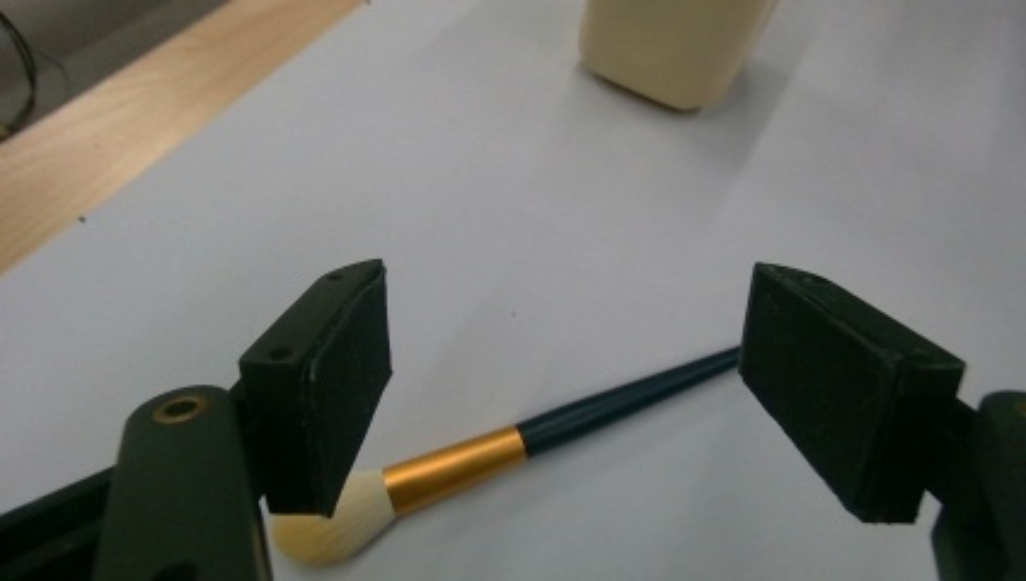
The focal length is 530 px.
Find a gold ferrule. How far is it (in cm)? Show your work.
Position in the image: (431, 478)
Endpoints: (390, 493), (523, 447)
Size in pixels = sqrt((523 - 390)^2 + (493 - 447)^2) = 141 px
Real size: about 4.5 cm
Distance from the camera = focal length * real size / size in pixels = 530 * 4.5 / 141 = 16.9 cm
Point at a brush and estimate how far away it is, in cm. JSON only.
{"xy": [390, 492], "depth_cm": 16.6}
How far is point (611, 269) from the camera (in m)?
0.228
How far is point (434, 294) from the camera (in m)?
0.219
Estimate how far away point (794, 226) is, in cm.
24.4
